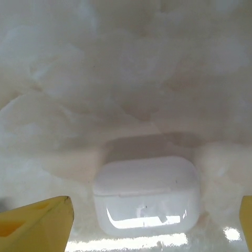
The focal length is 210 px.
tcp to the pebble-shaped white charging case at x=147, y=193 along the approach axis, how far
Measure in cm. 1.4 cm.
